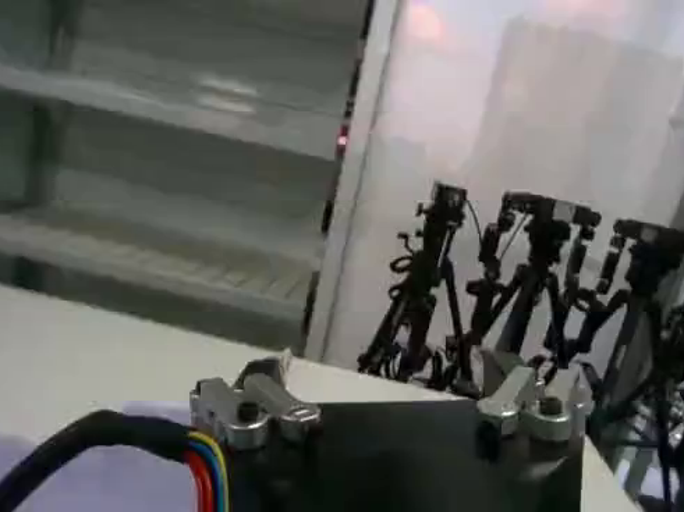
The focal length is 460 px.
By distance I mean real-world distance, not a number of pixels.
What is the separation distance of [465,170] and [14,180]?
1.323 m

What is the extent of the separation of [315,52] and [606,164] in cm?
99.8

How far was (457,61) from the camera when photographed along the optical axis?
1.403 meters

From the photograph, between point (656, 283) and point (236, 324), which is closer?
point (656, 283)

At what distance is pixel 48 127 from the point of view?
1.410 metres

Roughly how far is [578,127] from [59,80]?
144.1cm

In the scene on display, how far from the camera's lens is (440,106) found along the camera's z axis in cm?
142.1

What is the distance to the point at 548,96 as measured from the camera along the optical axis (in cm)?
143.2

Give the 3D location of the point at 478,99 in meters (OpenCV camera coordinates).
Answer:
(0.430, -0.490, 1.425)

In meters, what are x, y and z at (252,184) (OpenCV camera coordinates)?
(-0.259, -0.210, 1.383)

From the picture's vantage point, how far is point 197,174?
4.593 feet

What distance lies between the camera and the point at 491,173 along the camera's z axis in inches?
58.08

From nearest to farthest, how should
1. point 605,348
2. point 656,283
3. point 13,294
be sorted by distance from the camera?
point 13,294
point 656,283
point 605,348

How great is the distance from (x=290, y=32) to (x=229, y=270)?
69.9 centimetres

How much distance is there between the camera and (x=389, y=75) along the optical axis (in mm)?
1387

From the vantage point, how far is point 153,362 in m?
0.561

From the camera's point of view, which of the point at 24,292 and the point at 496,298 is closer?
the point at 24,292

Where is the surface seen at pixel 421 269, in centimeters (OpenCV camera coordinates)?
(19.1, 3.2, 109.2)

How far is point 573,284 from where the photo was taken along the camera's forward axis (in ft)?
3.903

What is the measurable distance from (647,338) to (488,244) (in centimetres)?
48.6

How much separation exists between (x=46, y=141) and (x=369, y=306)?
3.544 ft

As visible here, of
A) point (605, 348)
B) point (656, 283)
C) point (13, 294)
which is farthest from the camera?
point (605, 348)

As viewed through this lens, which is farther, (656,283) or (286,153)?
(286,153)
